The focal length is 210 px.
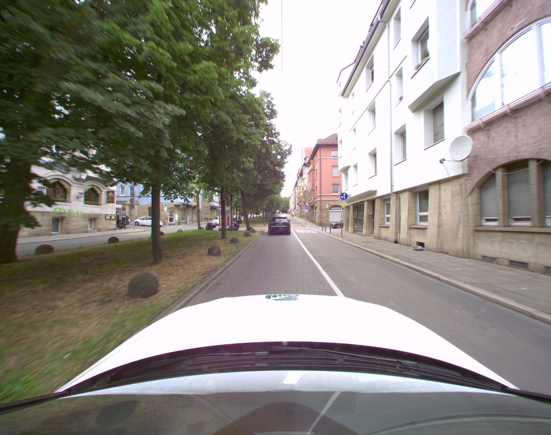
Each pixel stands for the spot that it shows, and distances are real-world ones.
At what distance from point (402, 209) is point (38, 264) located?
567 inches

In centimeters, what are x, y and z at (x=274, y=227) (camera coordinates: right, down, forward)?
(-42, 95, 1722)

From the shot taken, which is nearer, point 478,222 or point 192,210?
point 478,222

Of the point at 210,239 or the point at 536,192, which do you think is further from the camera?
the point at 210,239

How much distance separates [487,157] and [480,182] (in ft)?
2.85

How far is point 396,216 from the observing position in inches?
464

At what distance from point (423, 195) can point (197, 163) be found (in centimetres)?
1075

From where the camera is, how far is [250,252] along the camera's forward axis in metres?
9.18

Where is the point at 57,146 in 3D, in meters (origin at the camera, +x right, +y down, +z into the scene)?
(-3.31, -1.03, 3.07)

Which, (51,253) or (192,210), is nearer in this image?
(51,253)

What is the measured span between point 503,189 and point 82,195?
27386mm

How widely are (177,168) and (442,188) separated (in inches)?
545

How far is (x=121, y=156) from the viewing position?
127 inches

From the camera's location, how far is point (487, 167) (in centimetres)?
659

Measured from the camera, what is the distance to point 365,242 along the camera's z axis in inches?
472

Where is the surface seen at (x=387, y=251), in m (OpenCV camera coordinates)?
(4.67, 1.50, 8.93)

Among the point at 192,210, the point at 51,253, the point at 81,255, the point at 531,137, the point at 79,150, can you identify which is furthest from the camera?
the point at 192,210

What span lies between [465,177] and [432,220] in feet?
8.04

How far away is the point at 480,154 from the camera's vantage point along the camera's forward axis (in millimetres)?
6799

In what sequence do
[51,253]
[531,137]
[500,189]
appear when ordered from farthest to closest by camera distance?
[51,253] → [500,189] → [531,137]

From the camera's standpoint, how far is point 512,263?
19.6ft

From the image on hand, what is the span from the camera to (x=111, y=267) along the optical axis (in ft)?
17.3

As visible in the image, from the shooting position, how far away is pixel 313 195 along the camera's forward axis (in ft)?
136
